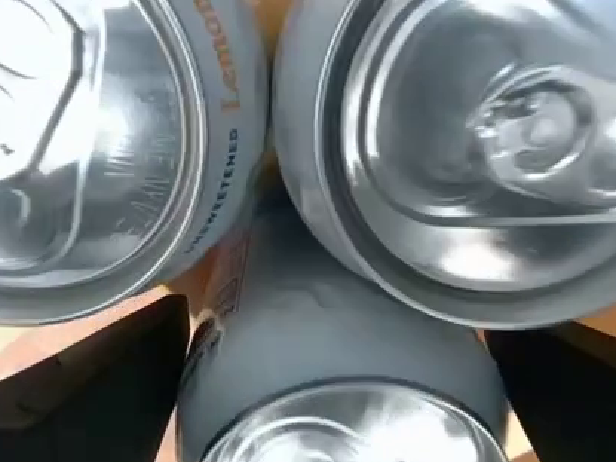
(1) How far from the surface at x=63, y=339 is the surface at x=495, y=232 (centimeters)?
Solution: Estimated: 20.8 cm.
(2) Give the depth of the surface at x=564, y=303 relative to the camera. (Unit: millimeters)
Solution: About 67 mm.
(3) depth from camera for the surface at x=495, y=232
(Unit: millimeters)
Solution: Depth: 65 mm.
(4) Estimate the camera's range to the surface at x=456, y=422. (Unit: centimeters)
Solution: I'd estimate 7.2 cm.
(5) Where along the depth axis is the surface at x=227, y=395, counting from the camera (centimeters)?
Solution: 7.6 cm from the camera.
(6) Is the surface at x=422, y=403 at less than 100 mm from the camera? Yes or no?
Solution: Yes
